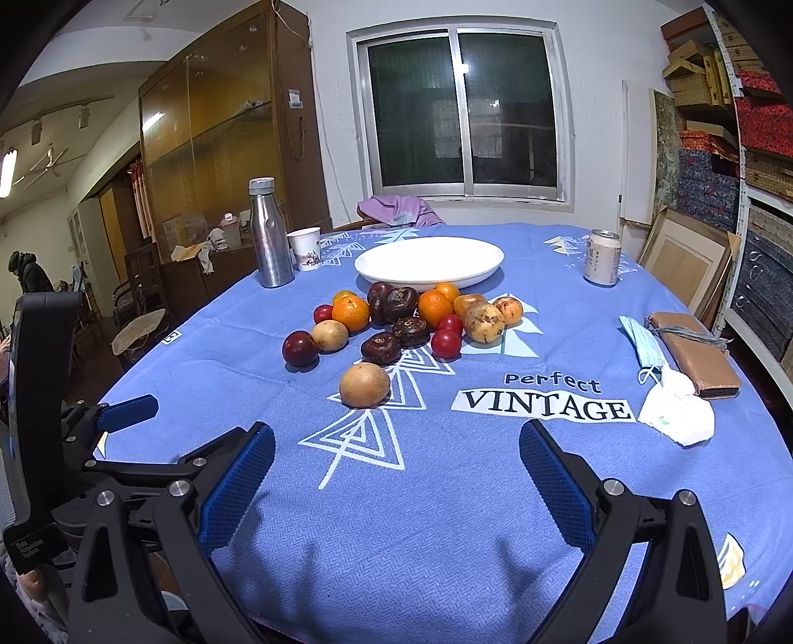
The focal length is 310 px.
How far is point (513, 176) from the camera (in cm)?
144.9
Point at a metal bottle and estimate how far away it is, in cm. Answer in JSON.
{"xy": [268, 229], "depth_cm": 50.8}
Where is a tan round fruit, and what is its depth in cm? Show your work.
Pixel: (365, 383)
Edges: (339, 385), (390, 385)
Size in the image = 390 - 339 = 51 px
True size ≈ 4.5 cm
Depth = focal length · true size / size in the image = 310 · 4.5 / 51 = 27.4 cm
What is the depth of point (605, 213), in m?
1.277
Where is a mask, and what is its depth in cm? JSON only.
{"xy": [648, 351], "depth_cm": 25.6}
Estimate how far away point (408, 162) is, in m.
1.575
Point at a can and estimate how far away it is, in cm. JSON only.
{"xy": [604, 246], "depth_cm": 40.2}
